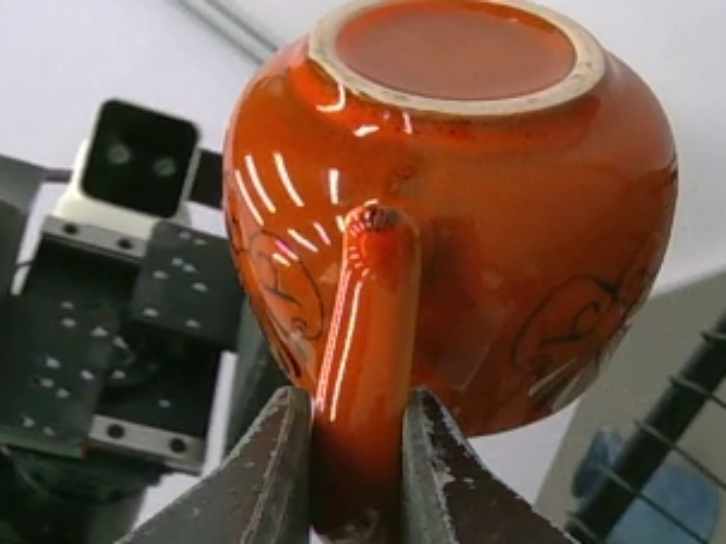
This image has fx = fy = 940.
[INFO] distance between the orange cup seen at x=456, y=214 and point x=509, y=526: 6.0 cm
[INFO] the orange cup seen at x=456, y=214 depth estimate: 14.0 cm
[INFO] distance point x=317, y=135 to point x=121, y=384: 18.3 cm
